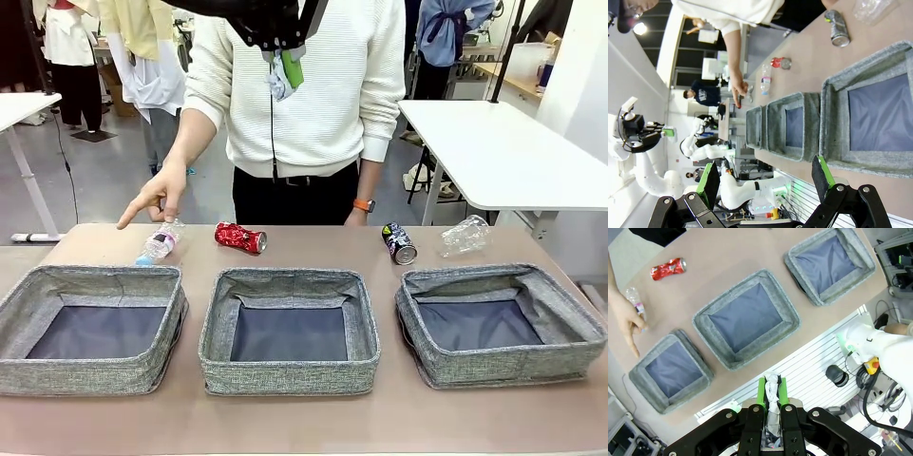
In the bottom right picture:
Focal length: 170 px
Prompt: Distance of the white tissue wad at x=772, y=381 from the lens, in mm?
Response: 140 mm

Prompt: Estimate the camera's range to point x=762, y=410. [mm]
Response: 107 mm

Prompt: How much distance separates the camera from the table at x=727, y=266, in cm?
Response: 53.5 cm

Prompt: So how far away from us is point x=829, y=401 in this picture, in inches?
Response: 34.5 in

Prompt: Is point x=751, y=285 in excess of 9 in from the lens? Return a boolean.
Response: true

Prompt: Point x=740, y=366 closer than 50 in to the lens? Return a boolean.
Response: true

